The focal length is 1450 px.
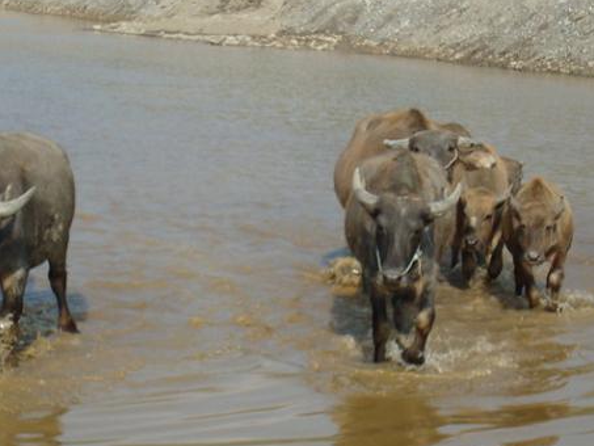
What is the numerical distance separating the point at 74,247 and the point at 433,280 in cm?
525

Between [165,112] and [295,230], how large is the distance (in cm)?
1033

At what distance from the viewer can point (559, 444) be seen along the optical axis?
8.86 metres

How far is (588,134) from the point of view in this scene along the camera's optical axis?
23819 mm

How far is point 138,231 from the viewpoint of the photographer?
15641mm

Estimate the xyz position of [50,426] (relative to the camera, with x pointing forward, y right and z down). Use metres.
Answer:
(9.08, -1.55, 1.28)

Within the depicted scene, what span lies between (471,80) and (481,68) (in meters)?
3.32

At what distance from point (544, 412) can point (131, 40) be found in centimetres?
3447

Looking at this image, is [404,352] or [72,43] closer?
[404,352]

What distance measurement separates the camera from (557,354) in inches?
448

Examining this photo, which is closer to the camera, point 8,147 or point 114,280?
point 8,147

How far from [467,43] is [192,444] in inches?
1174

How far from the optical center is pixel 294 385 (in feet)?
33.5

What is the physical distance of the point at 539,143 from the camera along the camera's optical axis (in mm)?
22585

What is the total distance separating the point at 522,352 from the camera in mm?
11464

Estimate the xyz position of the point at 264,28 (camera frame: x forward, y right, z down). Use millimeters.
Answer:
(42955, -969, -5755)

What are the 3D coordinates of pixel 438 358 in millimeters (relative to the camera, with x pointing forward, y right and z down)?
(11017, 1065, 1022)

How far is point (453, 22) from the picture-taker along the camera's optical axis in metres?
39.0

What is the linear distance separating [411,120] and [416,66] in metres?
21.6

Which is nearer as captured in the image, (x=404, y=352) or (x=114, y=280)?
(x=404, y=352)

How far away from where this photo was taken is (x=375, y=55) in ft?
126

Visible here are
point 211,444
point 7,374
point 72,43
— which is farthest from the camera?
point 72,43

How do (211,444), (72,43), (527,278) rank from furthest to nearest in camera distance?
(72,43) > (527,278) > (211,444)
